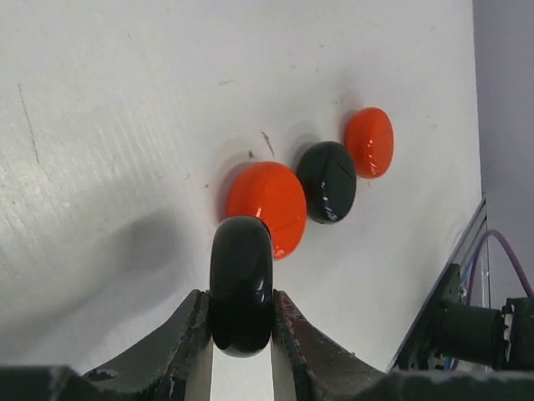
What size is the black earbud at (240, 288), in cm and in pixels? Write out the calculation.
Real size ≈ 4.5 cm
Edge pixels: (240, 216), (240, 356)
Size in pixels = 356 - 216 = 140 px
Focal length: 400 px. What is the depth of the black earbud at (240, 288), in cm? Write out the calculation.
Depth = focal length * real size / size in pixels = 400 * 4.5 / 140 = 12.9 cm
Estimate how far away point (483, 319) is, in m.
0.416
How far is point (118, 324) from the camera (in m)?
0.153
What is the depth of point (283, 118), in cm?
22.4
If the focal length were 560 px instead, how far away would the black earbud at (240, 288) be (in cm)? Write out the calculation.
Depth = focal length * real size / size in pixels = 560 * 4.5 / 140 = 18.0 cm
